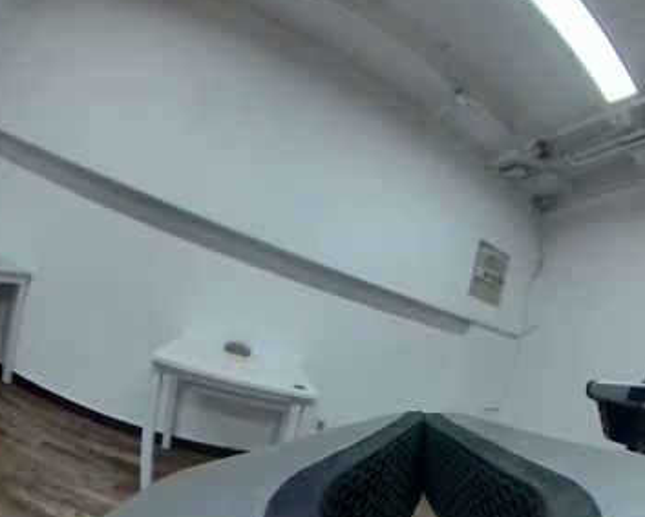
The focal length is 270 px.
Tell me the depth offset from the point at 538,112 to the point at 534,340. (in m)
Answer:
~0.33 m
depth check: the point at 401,114 vs the point at 227,411, which is farther
Answer:
the point at 401,114
what is distance of the point at 386,83 to the camera
(in m)
Answer:
~2.31 m
Work out how far the point at 348,95 is from the camera's viewpoint. (in m)
Answer:
~2.20 m
Estimate the distance between the camera and the point at 620,152. (in m)
Answer:
~1.59 m
How far apart are the point at 348,95 and the point at 401,114 in real space, point to point, in m?
Answer:
~0.51 m
